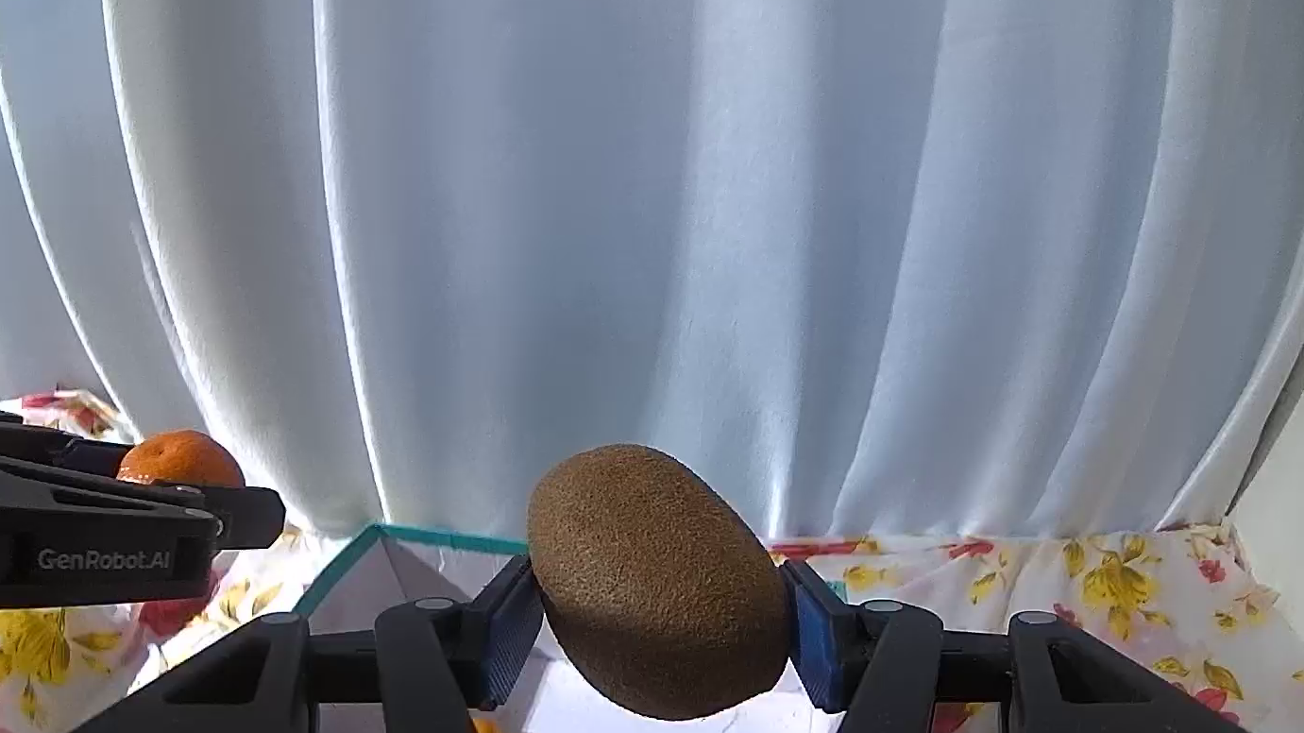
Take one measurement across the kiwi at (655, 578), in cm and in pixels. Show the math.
Physical size ≈ 4.0 cm
Edges: (552, 628), (753, 533)
Size in the image = √((753 − 552)² + (628 − 533)²) = 222 px
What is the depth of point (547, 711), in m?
0.411
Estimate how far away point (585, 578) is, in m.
0.119
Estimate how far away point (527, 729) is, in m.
0.399
